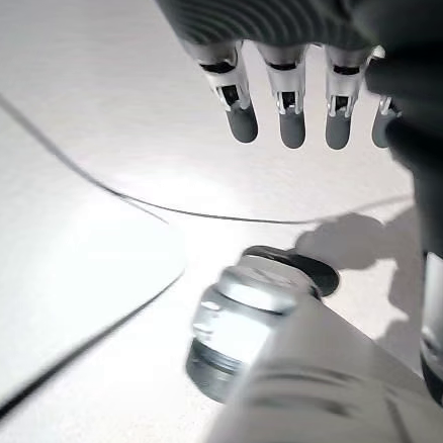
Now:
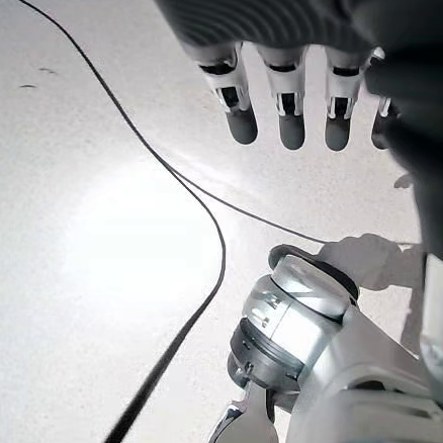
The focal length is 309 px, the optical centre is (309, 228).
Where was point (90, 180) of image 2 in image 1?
[36, 226]
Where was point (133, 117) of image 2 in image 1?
[65, 150]
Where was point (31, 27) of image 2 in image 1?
out of view
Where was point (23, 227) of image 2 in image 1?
out of view
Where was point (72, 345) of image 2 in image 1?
[60, 396]
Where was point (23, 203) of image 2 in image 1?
out of view
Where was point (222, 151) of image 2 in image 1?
[165, 164]
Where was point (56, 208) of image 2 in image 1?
[9, 263]
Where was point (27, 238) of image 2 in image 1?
out of view
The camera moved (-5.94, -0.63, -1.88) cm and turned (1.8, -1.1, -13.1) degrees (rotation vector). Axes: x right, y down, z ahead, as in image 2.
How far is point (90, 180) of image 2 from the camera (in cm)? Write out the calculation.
In image 1: (36, 226)
Lens distortion: too large to triangulate
Estimated depth: about 64.5 cm
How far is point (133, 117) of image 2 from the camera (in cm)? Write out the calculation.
In image 1: (65, 150)
Lens distortion: too large to triangulate
Estimated depth: about 66.0 cm
